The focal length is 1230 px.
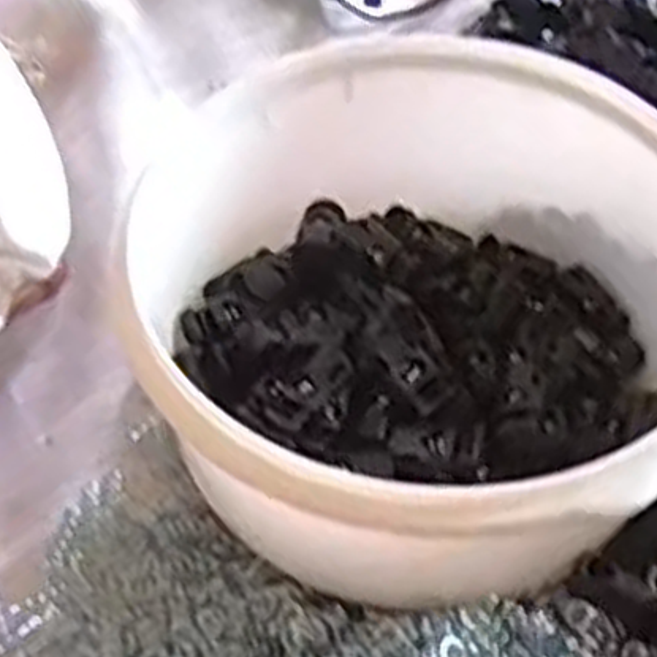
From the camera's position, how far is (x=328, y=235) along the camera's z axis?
382mm

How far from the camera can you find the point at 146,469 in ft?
1.200

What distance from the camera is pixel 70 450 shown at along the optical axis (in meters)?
0.369

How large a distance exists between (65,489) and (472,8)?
25.9 centimetres

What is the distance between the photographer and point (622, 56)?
425mm

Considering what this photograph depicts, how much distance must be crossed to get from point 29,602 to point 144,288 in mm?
92

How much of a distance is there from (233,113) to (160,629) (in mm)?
145

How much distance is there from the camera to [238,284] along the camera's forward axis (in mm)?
377

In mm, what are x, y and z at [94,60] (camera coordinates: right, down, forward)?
(-87, -99, 457)

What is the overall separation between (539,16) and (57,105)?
0.600 ft

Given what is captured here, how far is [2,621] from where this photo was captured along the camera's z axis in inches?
13.23

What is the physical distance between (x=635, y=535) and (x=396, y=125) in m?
0.147

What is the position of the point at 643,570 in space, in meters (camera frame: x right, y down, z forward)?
(0.081, 0.062, 0.314)

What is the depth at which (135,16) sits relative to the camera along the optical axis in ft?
1.522

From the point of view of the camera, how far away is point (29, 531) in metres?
0.352

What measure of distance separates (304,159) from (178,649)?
0.154 metres

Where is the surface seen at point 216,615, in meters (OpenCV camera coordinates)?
(-0.029, 0.075, 0.325)

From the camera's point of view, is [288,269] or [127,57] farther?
[127,57]

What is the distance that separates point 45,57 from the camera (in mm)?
454
